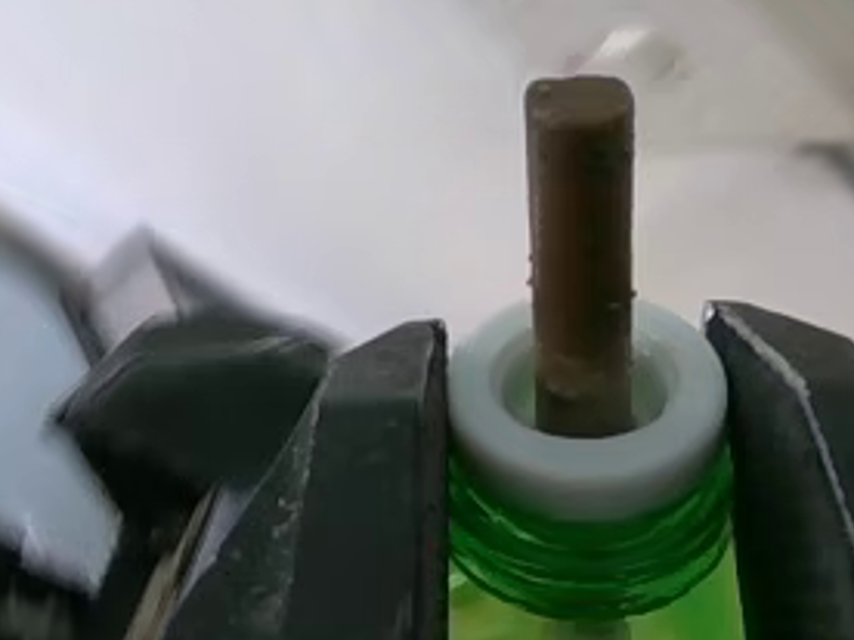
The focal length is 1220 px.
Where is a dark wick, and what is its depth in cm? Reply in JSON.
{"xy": [573, 214], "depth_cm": 8.2}
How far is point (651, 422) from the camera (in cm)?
9.2
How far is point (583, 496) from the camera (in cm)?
8.4
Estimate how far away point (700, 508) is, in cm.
8.8
